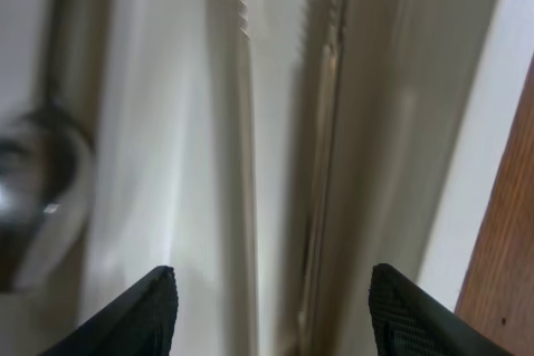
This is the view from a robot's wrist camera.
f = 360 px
What forward advance puts the fingertips level with the utensil at (27, 194)? 40 mm.
If I want the jaws centered on the utensil at (27, 194) vertically in the wrist view, how far up or down do I go? Up: 2 mm.
left or right for the utensil at (27, 194) Left.
